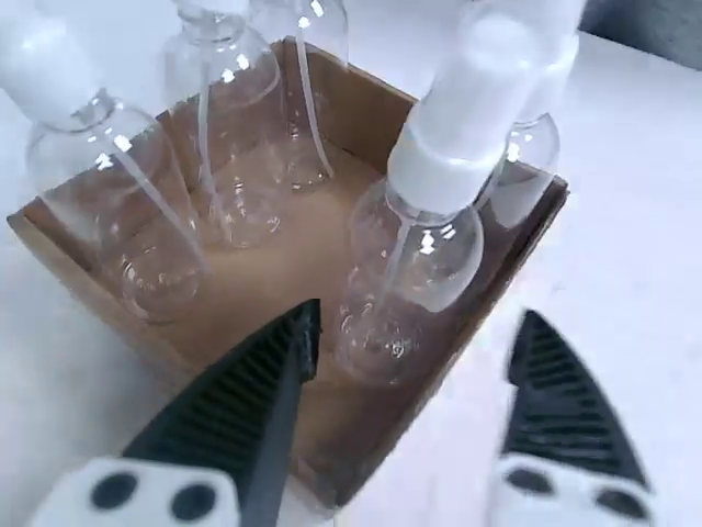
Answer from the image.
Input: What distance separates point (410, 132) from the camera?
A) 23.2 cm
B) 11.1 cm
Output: B
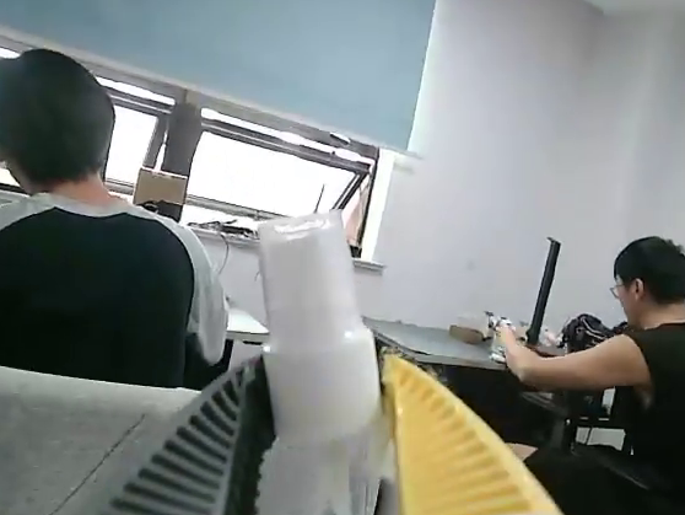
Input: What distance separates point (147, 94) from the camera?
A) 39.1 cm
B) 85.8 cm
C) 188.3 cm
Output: C
